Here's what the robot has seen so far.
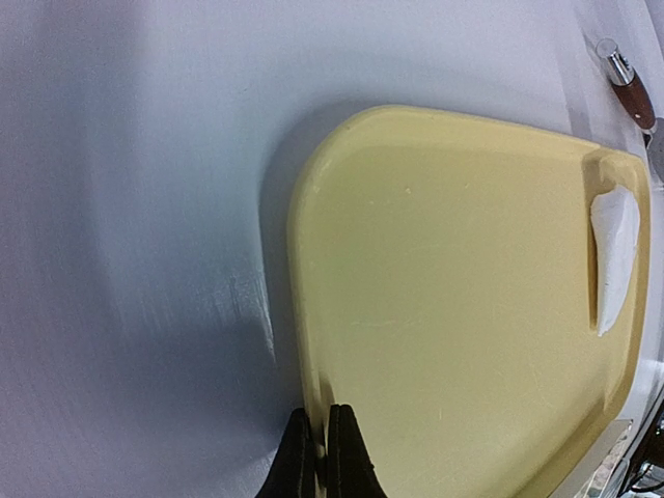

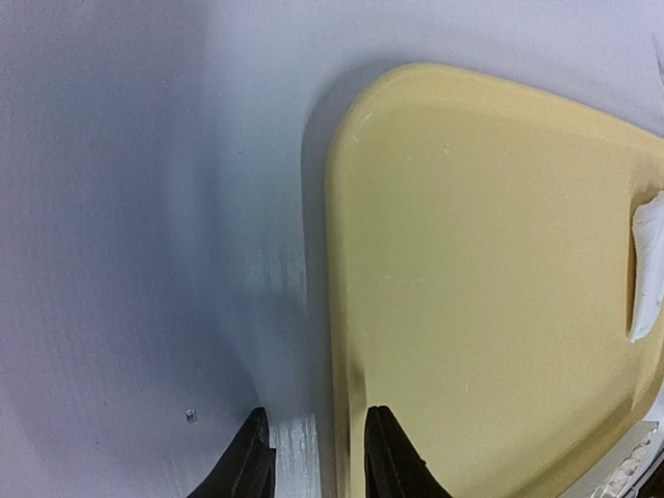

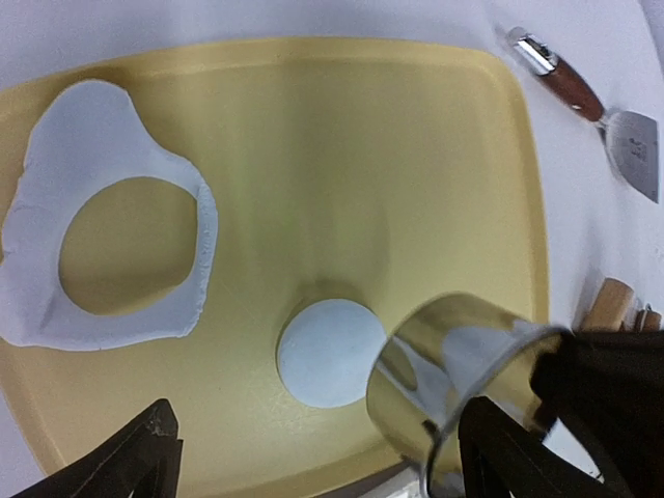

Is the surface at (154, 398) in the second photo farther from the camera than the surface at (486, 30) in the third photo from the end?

no

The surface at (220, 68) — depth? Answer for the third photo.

~140 mm

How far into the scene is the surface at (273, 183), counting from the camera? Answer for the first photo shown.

~92 mm

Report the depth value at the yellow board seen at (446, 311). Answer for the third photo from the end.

~115 mm

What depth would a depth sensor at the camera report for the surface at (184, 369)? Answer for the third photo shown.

~141 mm

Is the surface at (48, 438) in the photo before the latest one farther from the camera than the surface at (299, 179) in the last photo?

no

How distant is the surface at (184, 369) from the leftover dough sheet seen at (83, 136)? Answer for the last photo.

~108 mm

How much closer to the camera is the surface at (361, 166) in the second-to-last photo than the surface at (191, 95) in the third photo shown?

38 mm

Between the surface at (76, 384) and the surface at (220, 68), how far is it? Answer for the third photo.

~157 mm

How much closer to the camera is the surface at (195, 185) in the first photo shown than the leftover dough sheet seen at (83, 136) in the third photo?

30 mm

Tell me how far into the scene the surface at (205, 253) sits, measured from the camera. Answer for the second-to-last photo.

~88 mm

